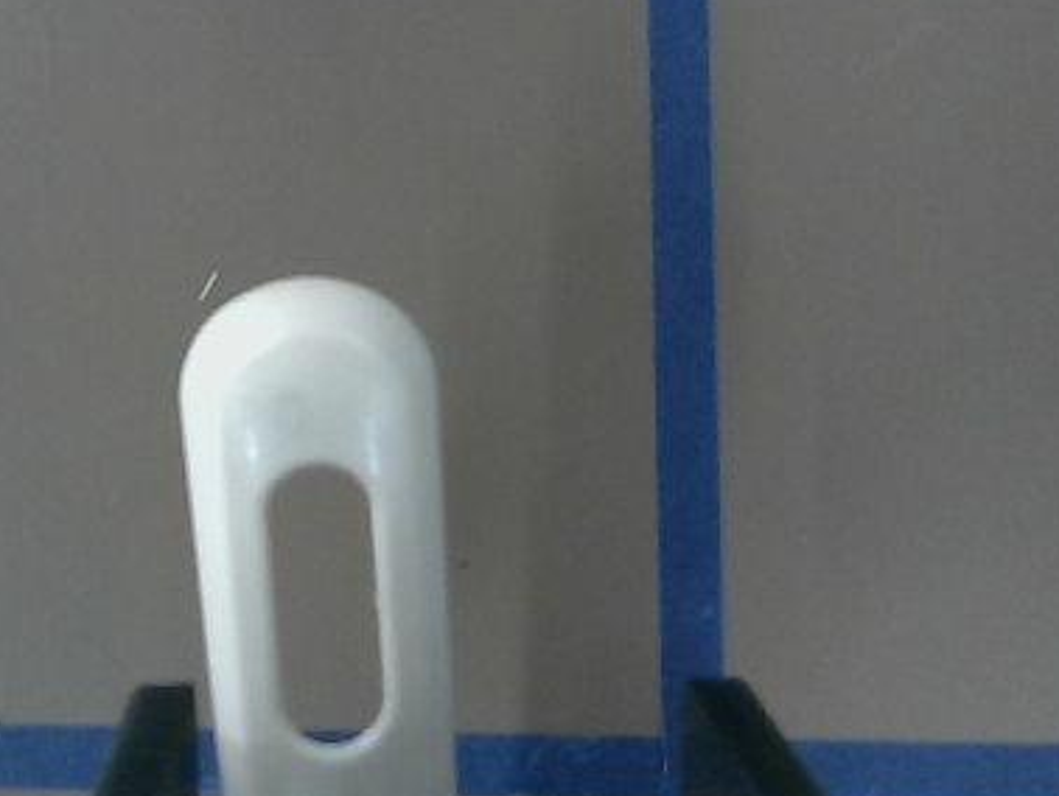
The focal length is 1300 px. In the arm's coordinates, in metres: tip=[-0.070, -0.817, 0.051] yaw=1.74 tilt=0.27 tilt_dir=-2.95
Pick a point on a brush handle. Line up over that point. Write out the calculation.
Brush handle: at (315, 589)
Where the gripper would land: (428, 713)
Offset right in the image ≈ -0.016 m
Offset up in the image ≈ 0.017 m
Image right, in the arm's axes = (cos(yaw), sin(yaw)) = (cos(1.74), sin(1.74)) = (-0.168, 0.986)
Image up, in the arm's axes = (-sin(yaw), cos(yaw)) = (-0.986, -0.168)
Move = offset right * image right + offset up * image up = -0.016 * (-0.168, 0.986) + 0.017 * (-0.986, -0.168) = (-0.014, -0.019) m
Goal = tip + move = (-0.070, -0.817) + (-0.014, -0.019) = (-0.084, -0.836) m
Length of the move = sqrt((-0.014)^2 + (-0.019)^2) = 0.024 m
Lined up before the move (within 0.02 m)? 0.024 >= 0.02, so no
